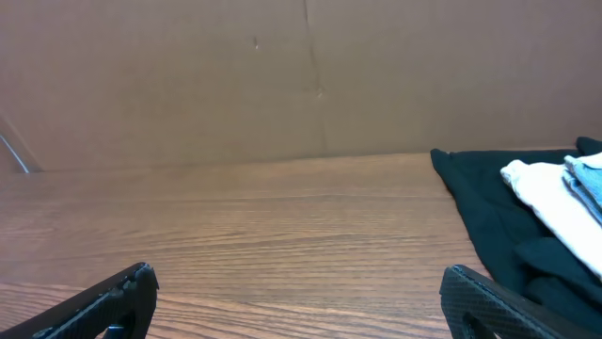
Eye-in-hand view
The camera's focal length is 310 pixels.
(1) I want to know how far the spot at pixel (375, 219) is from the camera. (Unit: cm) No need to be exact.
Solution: 43cm
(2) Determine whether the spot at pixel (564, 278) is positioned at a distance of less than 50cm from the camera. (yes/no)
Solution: yes
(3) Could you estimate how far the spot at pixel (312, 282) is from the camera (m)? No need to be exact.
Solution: 0.34m
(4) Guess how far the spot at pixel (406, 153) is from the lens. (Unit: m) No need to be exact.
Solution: 0.60m
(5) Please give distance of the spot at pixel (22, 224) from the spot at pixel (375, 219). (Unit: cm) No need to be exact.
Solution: 66cm
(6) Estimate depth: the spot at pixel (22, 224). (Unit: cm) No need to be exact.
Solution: 58cm
